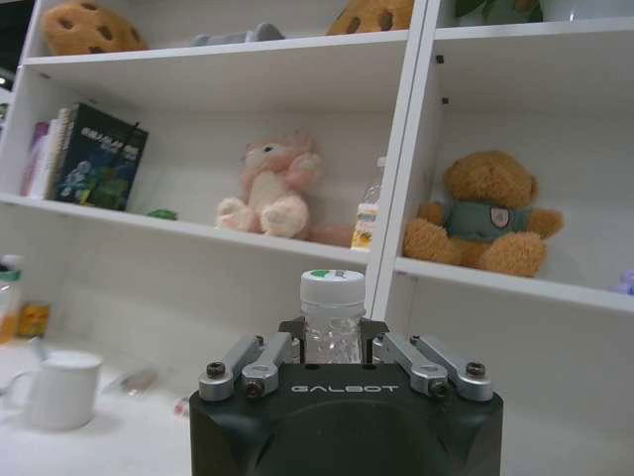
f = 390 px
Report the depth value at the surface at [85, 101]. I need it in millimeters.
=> 1119 mm.
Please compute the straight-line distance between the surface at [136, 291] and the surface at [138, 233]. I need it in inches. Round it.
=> 6 in.
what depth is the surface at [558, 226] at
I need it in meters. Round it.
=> 0.60 m.
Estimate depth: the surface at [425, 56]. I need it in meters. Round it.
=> 0.57 m.
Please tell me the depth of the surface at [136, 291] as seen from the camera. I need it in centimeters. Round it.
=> 103 cm.
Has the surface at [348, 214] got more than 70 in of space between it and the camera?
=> No.
